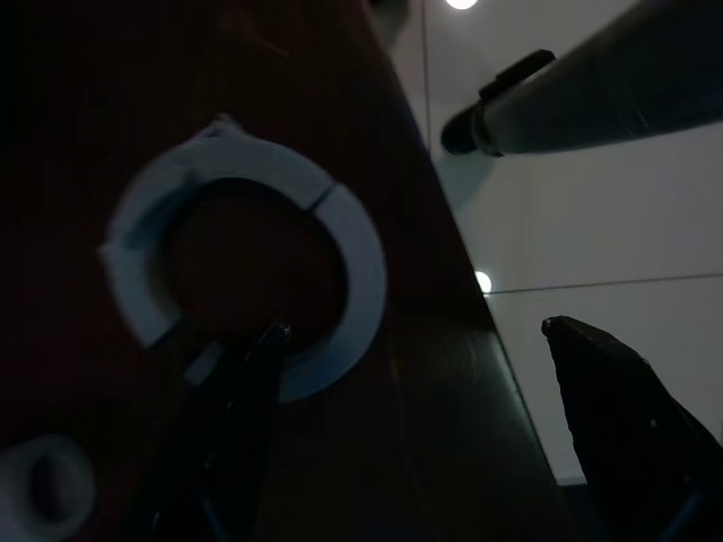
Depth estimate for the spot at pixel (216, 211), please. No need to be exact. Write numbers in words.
Twelve centimetres.

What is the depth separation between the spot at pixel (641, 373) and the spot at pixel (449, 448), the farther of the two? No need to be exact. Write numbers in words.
Five centimetres.

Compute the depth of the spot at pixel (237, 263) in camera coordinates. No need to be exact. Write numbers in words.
Twelve centimetres.

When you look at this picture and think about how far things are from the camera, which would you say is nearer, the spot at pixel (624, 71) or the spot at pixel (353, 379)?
The spot at pixel (353, 379).

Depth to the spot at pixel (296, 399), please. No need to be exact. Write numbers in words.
Twelve centimetres.

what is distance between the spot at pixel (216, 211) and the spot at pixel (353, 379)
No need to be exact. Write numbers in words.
Six centimetres.

